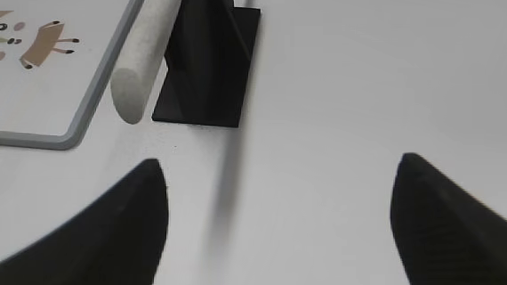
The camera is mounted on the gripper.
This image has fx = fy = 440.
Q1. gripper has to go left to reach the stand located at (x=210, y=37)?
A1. Yes

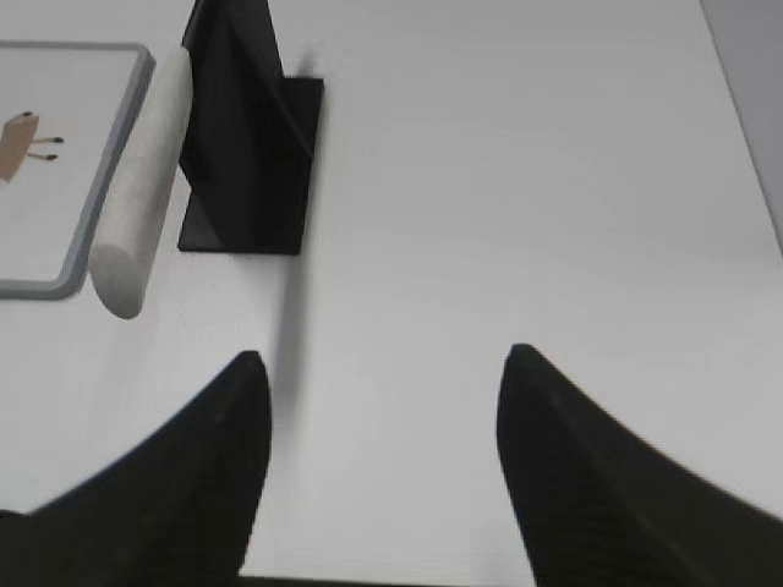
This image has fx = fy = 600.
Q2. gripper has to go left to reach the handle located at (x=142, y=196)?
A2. Yes

